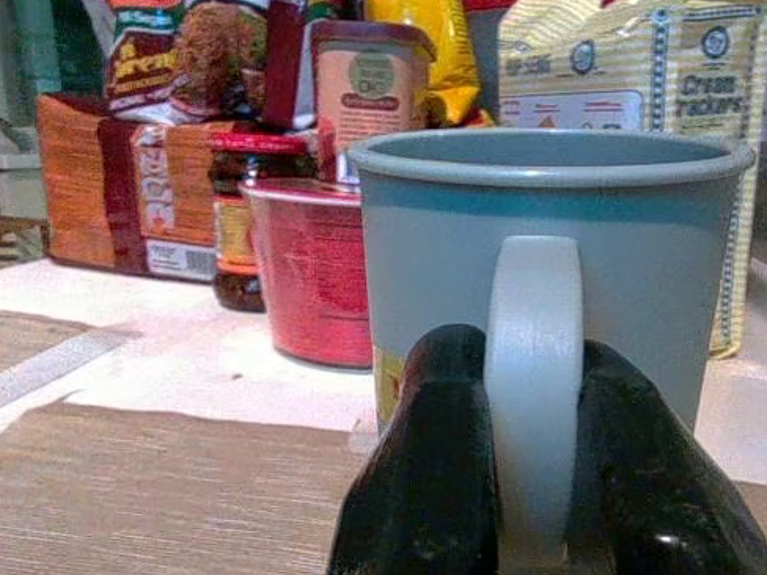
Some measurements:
How wide is the handle where the fingers would close on it in cm? Answer in a sentence.

The estimated width of the handle is 1.0 centimeters.

I need the length of the handle. [cm] Answer in a sentence.

The estimate for the length of the handle is 4.8 centimeters.

Give the depth of the handle relative to the camera. [cm] Answer in a sentence.

Looking through the camera, the handle is about 8.5 centimeters away.

